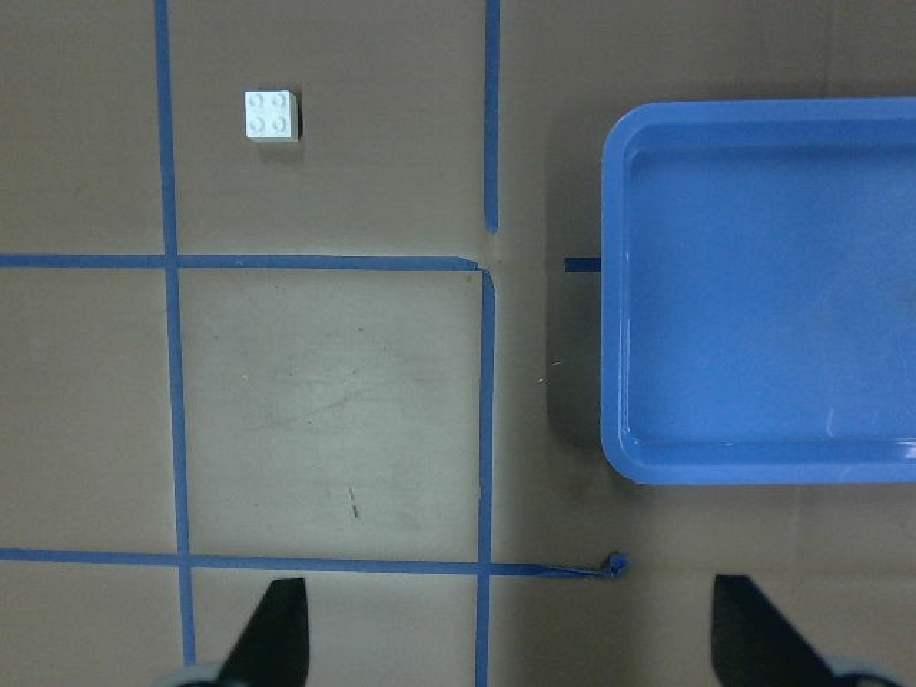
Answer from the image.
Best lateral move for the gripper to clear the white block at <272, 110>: right.
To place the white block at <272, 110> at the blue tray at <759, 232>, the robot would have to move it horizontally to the right in the image.
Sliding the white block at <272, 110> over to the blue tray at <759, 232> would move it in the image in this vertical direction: down.
